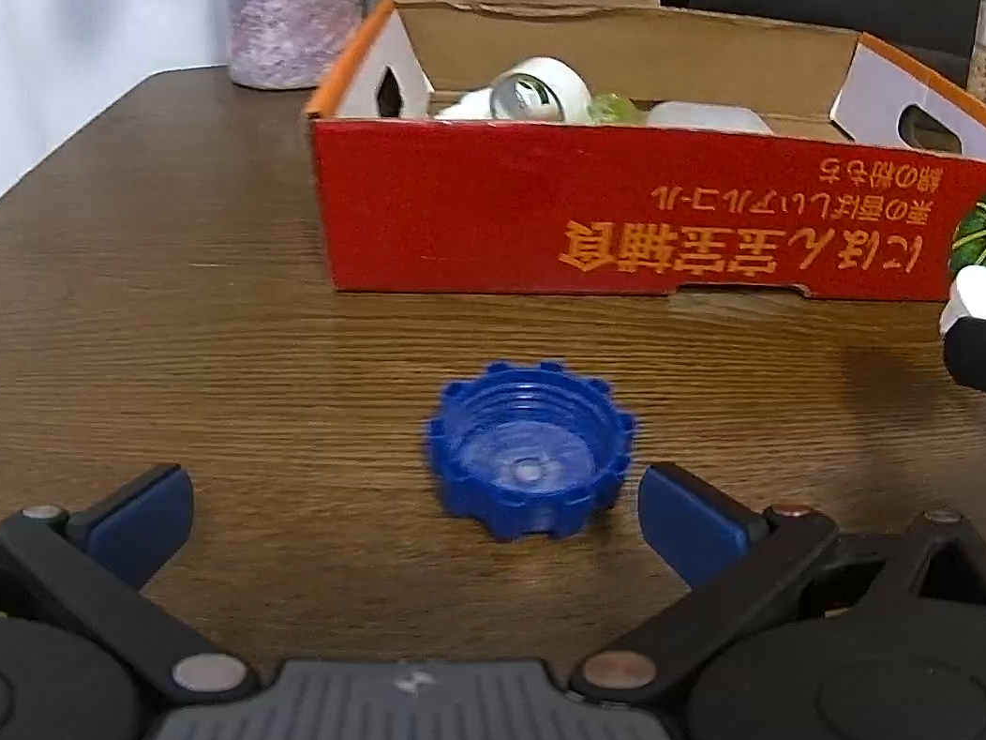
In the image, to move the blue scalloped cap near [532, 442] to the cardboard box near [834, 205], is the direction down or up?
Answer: Up.
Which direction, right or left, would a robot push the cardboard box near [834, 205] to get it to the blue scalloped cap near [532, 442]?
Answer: Left.
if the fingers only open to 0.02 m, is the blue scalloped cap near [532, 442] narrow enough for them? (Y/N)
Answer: N.
